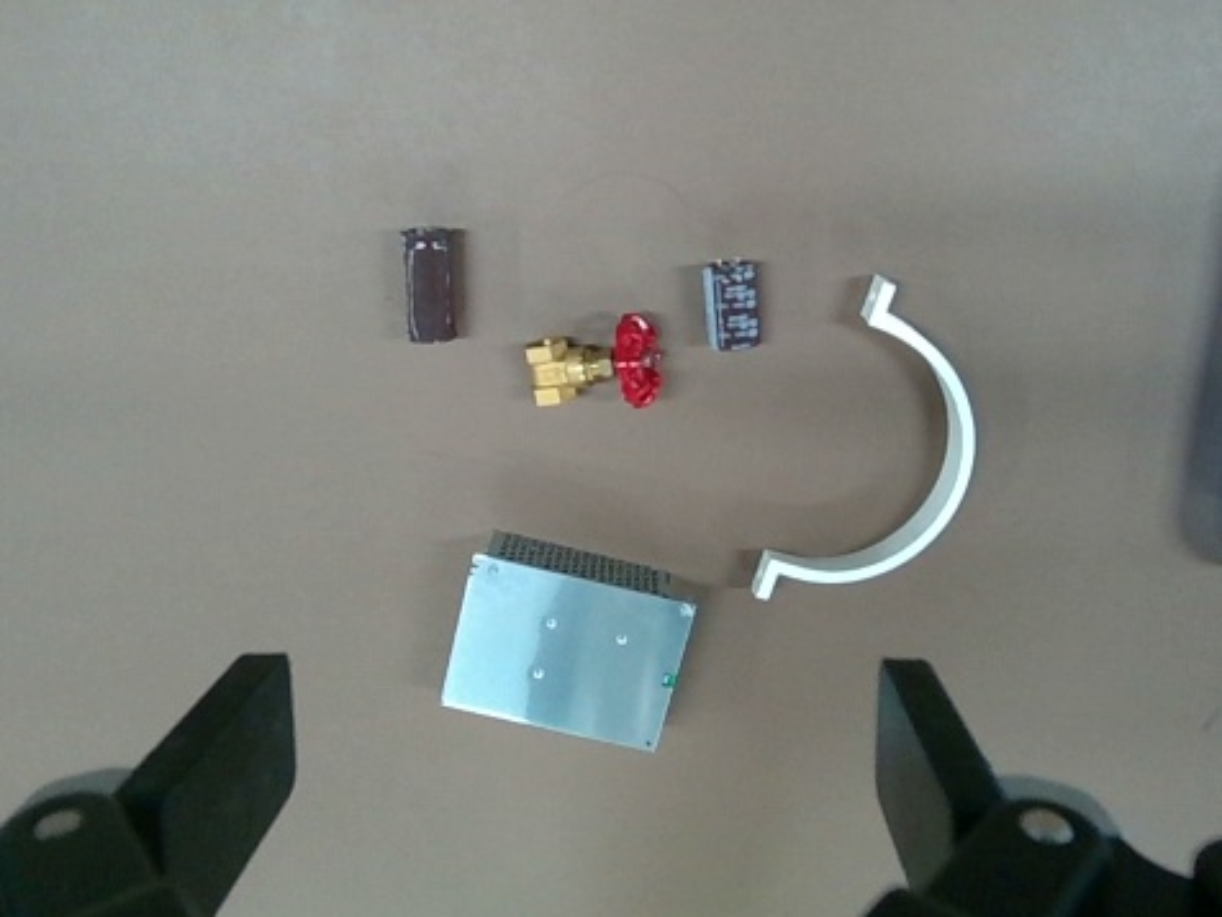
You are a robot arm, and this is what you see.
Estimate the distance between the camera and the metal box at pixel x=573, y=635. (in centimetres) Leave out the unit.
57.0
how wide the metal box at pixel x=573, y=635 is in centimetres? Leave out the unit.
13.0
